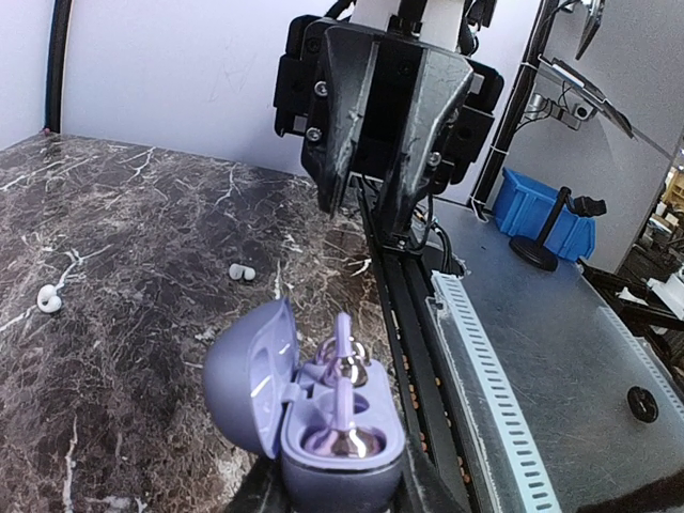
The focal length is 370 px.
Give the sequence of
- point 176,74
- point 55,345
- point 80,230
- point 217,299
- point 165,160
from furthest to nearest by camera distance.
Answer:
point 176,74, point 165,160, point 80,230, point 217,299, point 55,345

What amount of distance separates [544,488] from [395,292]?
270mm

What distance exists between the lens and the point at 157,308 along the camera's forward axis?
0.305 m

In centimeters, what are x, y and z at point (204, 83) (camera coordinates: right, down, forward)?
(-26.1, -35.3, 65.7)

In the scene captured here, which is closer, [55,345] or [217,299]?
[55,345]

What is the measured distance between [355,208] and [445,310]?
0.266 meters

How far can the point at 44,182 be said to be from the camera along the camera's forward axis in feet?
1.405

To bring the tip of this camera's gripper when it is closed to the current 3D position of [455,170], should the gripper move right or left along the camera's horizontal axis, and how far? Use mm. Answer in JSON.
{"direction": "right", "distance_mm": 57}

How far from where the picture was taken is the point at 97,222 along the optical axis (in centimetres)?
38.5

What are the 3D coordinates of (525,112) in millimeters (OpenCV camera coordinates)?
(413, -312, 673)

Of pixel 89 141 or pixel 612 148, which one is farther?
pixel 612 148

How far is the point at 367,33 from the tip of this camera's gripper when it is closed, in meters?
0.145

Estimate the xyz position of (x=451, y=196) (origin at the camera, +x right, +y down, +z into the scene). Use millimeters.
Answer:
(269, -141, 800)

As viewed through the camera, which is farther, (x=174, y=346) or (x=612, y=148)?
(x=612, y=148)

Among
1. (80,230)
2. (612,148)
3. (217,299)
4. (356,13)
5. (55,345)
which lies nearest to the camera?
(356,13)

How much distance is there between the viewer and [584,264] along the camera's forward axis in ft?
2.236

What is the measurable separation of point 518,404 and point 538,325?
174 mm

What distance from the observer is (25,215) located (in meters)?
0.349

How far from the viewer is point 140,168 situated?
0.543 meters

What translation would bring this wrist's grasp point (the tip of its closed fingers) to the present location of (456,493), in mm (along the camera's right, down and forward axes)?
(88, 118, 129)

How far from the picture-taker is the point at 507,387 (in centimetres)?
32.7

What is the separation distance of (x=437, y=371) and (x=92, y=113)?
854 millimetres

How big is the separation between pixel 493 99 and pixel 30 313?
37.3 cm

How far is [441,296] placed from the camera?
1.431ft

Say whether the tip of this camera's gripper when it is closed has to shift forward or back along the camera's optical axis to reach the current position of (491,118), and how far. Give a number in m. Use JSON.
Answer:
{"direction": "forward", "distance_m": 0.057}

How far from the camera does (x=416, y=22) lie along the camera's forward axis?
5.44 inches

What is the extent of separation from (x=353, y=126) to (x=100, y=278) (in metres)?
0.317
